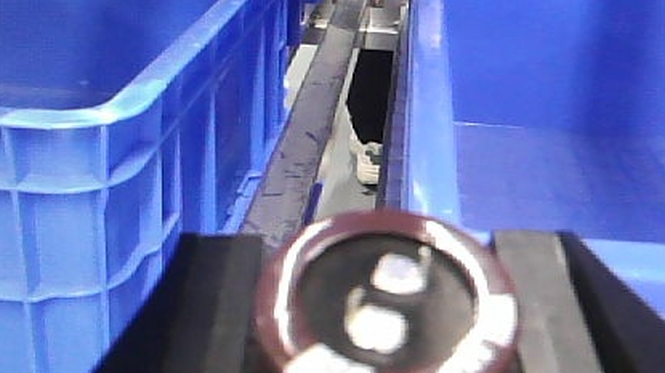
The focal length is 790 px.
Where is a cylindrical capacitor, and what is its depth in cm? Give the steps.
Position in the image: (386, 312)
Edges: (260, 347), (513, 347)
Size in the image = 513 - 260 = 253 px
Actual size ≈ 2.6 cm
Depth = focal length · actual size / size in the image = 790 · 2.6 / 253 = 8.1 cm
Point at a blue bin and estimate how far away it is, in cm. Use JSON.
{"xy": [74, 77], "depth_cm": 68.7}
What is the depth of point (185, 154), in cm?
37.3
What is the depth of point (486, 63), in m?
0.655
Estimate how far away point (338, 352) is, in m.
0.082
